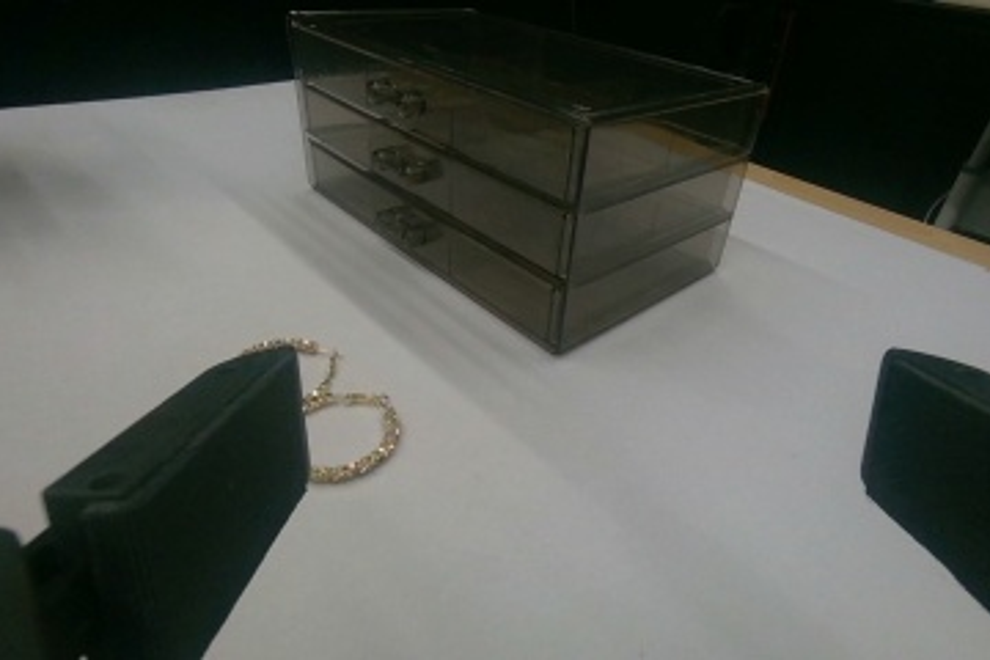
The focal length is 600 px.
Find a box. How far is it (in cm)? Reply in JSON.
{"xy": [534, 152], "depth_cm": 23.3}
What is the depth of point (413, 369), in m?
0.25
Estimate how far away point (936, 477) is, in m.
0.08
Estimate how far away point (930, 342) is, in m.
0.30
